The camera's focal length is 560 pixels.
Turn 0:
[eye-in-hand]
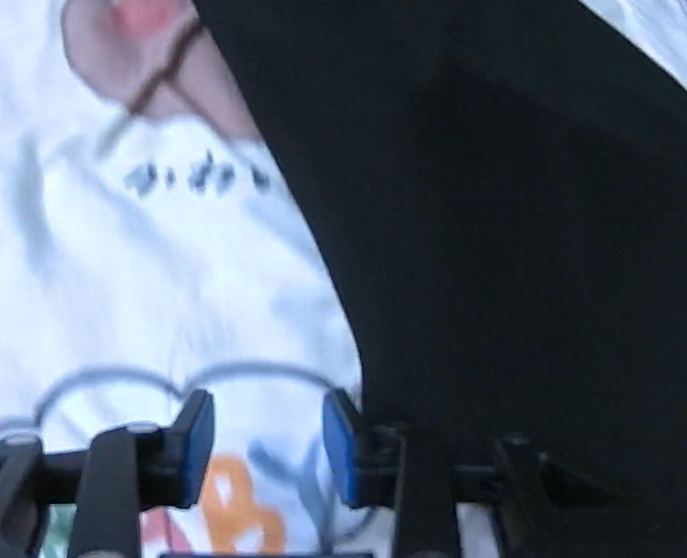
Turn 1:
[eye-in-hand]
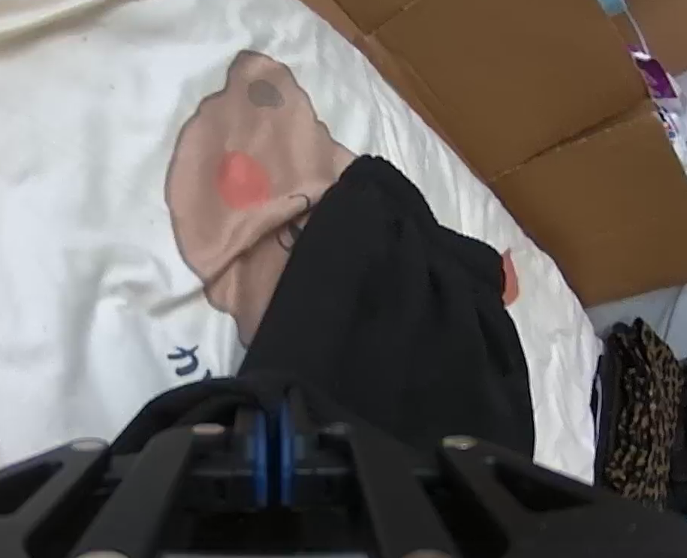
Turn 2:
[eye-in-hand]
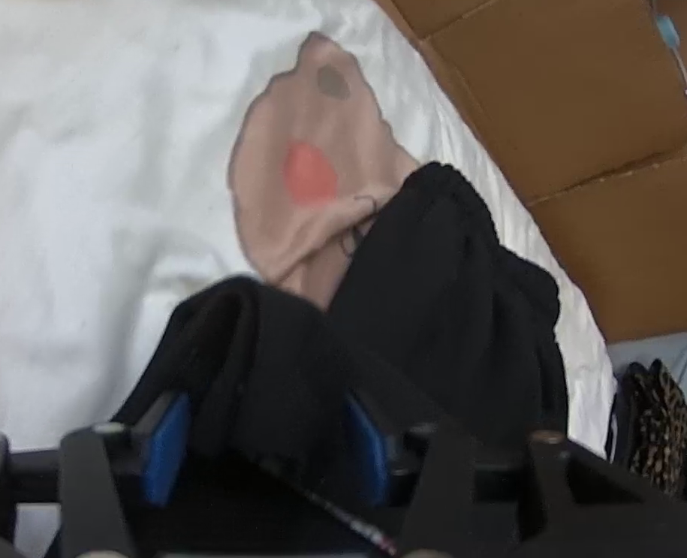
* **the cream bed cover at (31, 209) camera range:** 15 centimetres
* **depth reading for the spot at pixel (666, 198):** 50 centimetres
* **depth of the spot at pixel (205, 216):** 21 centimetres
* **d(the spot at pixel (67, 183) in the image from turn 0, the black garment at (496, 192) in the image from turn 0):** 18 centimetres
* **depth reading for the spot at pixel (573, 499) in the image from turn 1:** 8 centimetres
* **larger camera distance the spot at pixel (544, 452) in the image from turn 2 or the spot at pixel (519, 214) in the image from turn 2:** The spot at pixel (519, 214) in the image from turn 2
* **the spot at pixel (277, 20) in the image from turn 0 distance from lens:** 23 centimetres
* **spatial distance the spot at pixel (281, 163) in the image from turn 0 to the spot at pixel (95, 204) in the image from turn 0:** 7 centimetres
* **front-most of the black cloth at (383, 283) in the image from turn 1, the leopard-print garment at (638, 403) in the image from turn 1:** The black cloth
